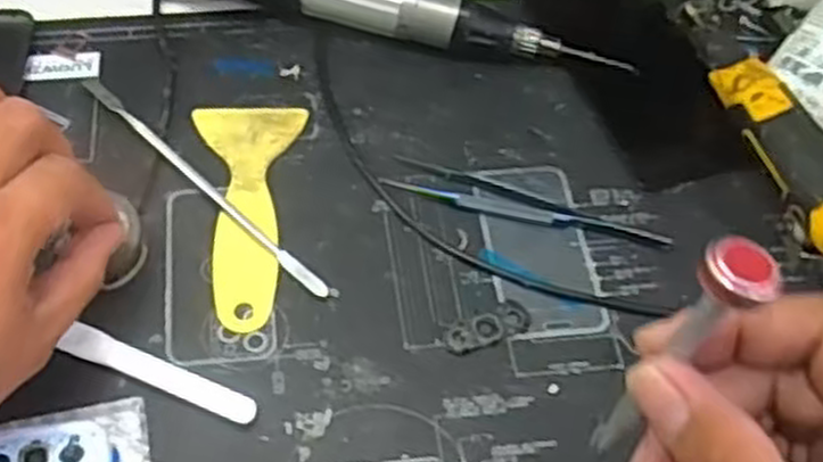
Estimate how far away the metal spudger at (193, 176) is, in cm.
42.9
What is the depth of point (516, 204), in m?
0.419
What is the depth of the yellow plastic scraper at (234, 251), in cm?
42.2
